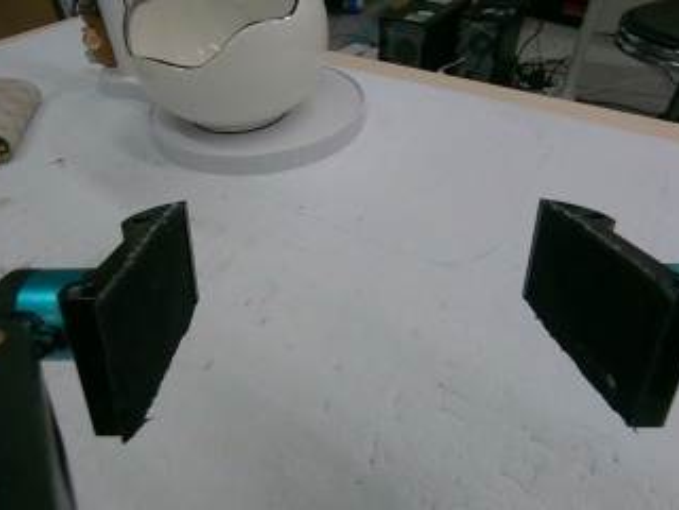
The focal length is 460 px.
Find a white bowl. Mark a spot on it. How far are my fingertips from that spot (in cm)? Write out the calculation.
Where the fingertips would meet: at (360, 281), depth ≈ 11.2 cm
White bowl: at (230, 54), depth ≈ 26.0 cm
Forward = object depth - fingertip depth = 26.0 - 11.2 = 14.8 cm
Right of the fingertips ≈ -6.2 cm
Down from the fingertips ≈ -12.0 cm
Total distance = sqrt(forward^2 + right^2 + down^2) = sqrt(14.8^2 + (-6.2)^2 + (-12.0)^2) = 20.0 cm
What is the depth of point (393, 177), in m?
0.299
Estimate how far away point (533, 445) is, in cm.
17.0
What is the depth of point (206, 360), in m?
0.202
